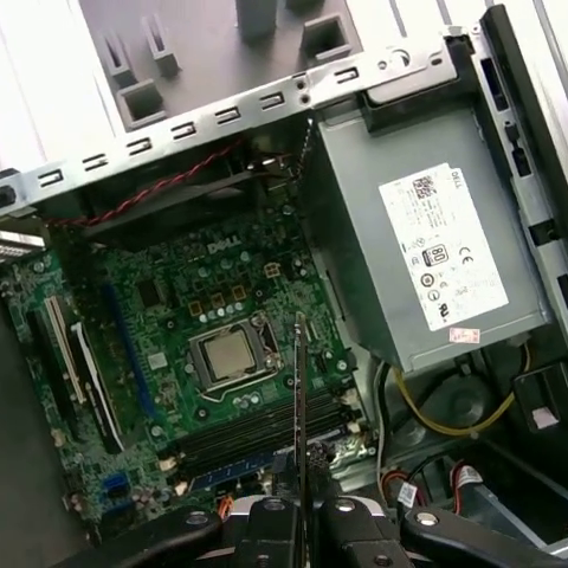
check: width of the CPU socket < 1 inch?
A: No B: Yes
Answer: A
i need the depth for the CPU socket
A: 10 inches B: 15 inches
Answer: B
